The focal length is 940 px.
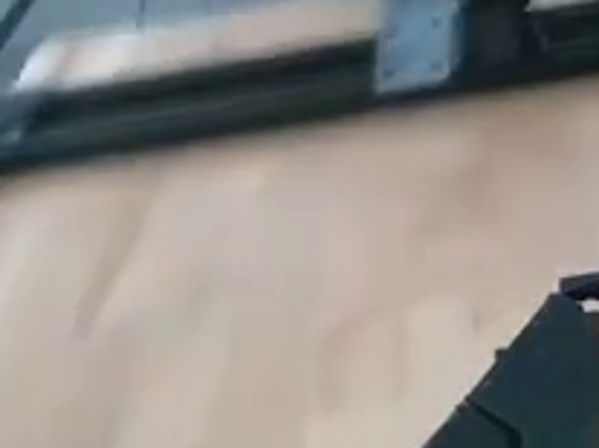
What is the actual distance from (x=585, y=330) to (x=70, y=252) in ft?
1.74

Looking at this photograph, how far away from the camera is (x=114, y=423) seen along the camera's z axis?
0.48 meters

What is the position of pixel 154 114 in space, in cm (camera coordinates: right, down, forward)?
(-9.2, -7.4, 65.6)

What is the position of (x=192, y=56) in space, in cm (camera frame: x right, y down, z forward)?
(-7.3, -12.2, 70.1)

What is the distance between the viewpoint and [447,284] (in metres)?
0.48

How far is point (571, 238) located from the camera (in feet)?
1.56

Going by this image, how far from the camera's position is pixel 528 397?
0.244 feet

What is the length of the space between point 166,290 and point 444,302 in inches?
6.26

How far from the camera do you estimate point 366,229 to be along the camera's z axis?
529 mm

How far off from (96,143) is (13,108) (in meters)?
0.09

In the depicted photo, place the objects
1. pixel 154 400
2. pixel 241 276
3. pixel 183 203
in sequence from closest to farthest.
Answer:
1. pixel 154 400
2. pixel 241 276
3. pixel 183 203

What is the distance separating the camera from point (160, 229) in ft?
1.92

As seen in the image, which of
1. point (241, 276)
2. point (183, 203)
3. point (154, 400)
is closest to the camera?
point (154, 400)

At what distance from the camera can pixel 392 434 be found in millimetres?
425

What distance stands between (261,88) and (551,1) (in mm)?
203

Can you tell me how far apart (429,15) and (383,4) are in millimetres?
51

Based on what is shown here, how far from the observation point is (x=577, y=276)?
0.46 m

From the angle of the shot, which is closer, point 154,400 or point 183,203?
point 154,400

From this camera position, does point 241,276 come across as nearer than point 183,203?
Yes

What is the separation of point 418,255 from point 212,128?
19.7 centimetres

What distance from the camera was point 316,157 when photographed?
1.947 feet

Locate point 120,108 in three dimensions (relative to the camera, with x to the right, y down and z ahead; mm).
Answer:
(-116, -79, 671)
